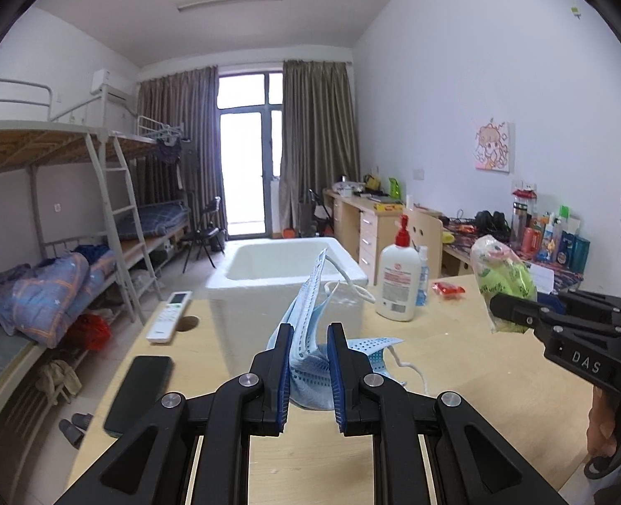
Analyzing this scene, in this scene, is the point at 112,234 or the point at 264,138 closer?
the point at 112,234

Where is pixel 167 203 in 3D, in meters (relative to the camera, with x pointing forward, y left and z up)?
(3.103, 1.975, 0.696)

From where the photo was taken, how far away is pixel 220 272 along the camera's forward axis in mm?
286

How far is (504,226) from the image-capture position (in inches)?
40.73

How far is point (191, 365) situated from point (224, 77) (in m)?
4.008

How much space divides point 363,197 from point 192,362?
2400mm

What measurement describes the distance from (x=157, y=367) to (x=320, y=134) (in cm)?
352.8

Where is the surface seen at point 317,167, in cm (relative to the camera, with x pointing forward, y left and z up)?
(343.0, -9.8, 118.2)

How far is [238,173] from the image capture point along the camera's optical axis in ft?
11.499

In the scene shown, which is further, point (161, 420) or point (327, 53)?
point (327, 53)

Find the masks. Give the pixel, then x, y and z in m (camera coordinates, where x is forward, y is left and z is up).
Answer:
(308, 329), at (0.113, 0.001, -0.035)

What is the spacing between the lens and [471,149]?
1301 mm

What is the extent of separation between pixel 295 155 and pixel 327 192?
2.420ft

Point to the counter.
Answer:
[453,350]

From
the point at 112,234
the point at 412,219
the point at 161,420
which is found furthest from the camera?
the point at 112,234

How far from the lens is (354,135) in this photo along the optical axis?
335.7 cm

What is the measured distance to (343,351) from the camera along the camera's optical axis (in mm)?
92

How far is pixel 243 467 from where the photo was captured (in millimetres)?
46

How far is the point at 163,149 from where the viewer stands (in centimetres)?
223.1
